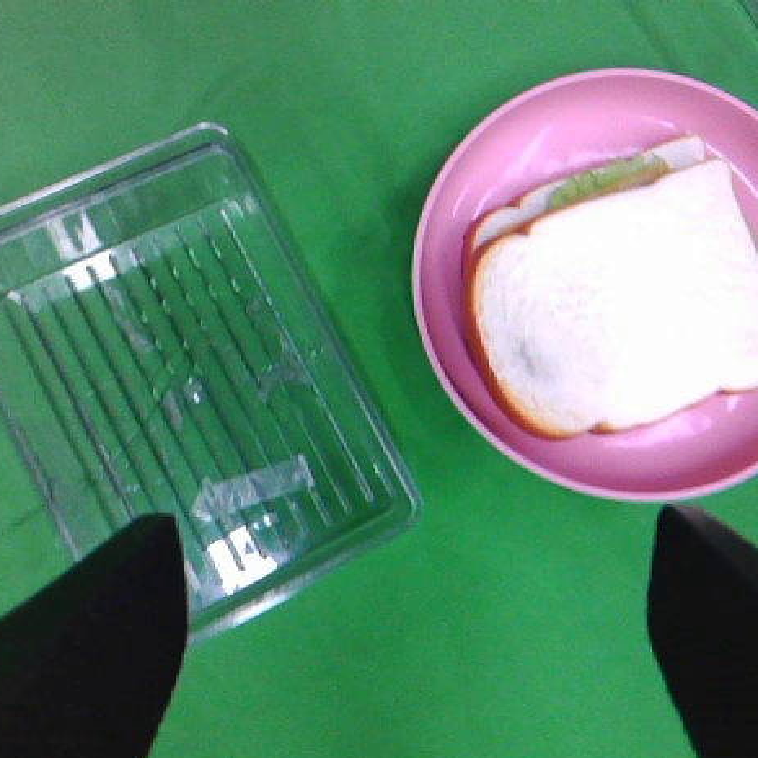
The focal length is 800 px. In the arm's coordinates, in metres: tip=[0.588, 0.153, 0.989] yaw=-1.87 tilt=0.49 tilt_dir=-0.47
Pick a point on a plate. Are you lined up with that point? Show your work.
Plate: pixel (432, 312)
Going straight down, the gripper lands at: (352, 487)
Error right in the picture ≈ 0.035 m
Error up in the picture ≈ 0.081 m
Picture right, in the arm's axes = (cos(yaw), sin(yaw)) = (cos(-1.87), sin(-1.87)) = (-0.295, -0.956)
Picture up, in the arm's axes = (-sin(yaw), cos(yaw)) = (0.956, -0.295)
Move = error right · picture right + error up · picture up = 0.035 · (-0.295, -0.956) + 0.081 · (0.956, -0.295) = (0.067, -0.057) m
Target = tip + move = (0.588, 0.153) + (0.067, -0.057) = (0.655, 0.096) m
Distance to move = √(0.067² + (-0.057)²) = 0.088 m
Lined up (within 0.02 m)? 0.088 ≥ 0.02, so no
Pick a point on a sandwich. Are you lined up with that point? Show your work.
Sandwich: pixel (631, 302)
Going straight down, the gripper lands at: (352, 487)
Error right in the picture ≈ 0.120 m
Error up in the picture ≈ 0.083 m
Picture right, in the arm's axes = (cos(yaw), sin(yaw)) = (cos(-1.87), sin(-1.87)) = (-0.295, -0.956)
Picture up, in the arm's axes = (-sin(yaw), cos(yaw)) = (0.956, -0.295)
Move = error right · picture right + error up · picture up = 0.120 · (-0.295, -0.956) + 0.083 · (0.956, -0.295) = (0.044, -0.139) m
Target = tip + move = (0.588, 0.153) + (0.044, -0.139) = (0.632, 0.014) m
Distance to move = √(0.044² + (-0.139)²) = 0.146 m
Lined up (within 0.02 m)? 0.146 ≥ 0.02, so no
